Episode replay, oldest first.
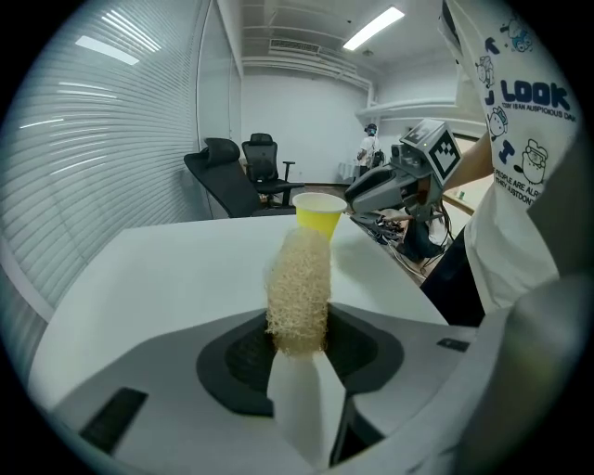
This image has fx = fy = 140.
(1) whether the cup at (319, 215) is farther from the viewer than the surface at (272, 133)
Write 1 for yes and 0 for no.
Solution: 0
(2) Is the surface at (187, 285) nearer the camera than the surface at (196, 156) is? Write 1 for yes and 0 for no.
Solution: 1
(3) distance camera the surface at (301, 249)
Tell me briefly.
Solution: I'd estimate 10.3 centimeters.
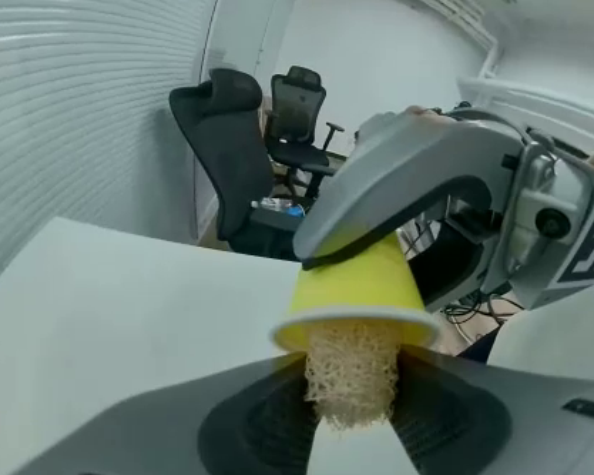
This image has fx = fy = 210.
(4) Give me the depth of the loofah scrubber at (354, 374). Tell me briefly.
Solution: Looks like 6.8 centimeters.
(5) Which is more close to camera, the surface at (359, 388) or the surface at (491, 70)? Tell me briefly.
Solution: It's the surface at (359, 388).
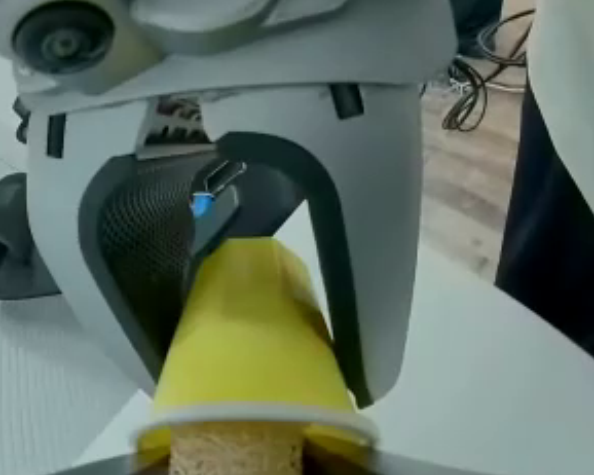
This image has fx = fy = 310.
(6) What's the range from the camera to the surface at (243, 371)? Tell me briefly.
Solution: Around 7.2 centimeters.
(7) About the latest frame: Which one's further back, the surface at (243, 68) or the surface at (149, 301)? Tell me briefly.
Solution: My answer is the surface at (149, 301).
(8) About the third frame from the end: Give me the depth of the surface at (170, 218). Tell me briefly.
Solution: Depth: 54.6 centimeters.
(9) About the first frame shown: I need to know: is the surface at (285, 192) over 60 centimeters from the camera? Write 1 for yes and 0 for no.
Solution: 1
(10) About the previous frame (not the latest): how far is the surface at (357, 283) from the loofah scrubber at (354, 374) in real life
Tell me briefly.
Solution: Roughly 3.4 centimeters in a straight line.
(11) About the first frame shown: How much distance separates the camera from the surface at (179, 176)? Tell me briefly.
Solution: Around 60.8 centimeters.
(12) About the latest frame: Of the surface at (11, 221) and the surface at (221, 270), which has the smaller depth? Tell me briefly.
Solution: That's the surface at (221, 270).
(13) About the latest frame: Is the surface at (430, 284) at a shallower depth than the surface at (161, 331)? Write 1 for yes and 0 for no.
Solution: 0
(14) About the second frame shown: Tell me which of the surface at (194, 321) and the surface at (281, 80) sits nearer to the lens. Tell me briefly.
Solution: That's the surface at (194, 321).
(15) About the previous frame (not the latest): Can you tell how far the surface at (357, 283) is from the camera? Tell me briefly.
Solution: Its depth is about 7.3 centimeters.
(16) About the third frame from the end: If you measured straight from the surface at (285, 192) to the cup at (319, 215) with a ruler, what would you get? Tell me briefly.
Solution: It's about 102.4 centimeters.
